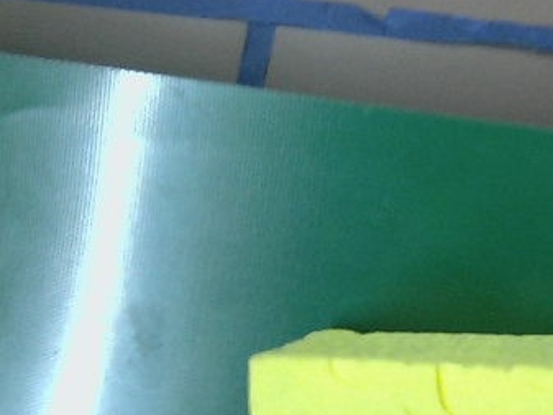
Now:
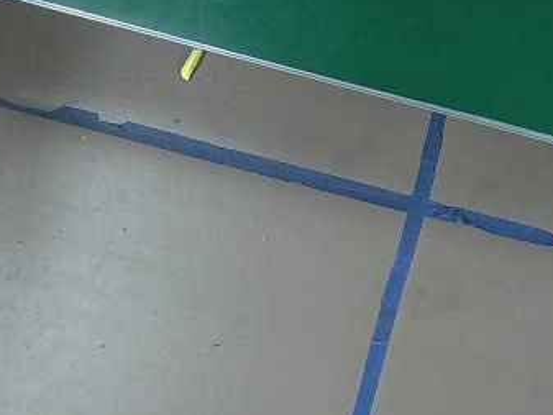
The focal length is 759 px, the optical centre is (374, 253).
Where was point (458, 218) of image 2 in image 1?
out of view
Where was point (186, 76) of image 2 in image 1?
out of view
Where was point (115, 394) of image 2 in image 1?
out of view
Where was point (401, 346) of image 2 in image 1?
out of view
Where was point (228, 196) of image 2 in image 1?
out of view
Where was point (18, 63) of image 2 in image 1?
out of view
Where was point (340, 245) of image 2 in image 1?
out of view
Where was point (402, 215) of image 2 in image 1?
out of view
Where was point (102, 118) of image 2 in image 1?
out of view
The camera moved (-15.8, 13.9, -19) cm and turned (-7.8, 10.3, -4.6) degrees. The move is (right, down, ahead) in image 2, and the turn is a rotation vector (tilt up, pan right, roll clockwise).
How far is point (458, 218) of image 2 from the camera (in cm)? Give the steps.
In image 1: out of view, so can't triangulate
Depth: about 45.0 cm
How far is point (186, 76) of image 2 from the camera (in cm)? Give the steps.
In image 1: out of view, so can't triangulate
Depth: about 42.9 cm
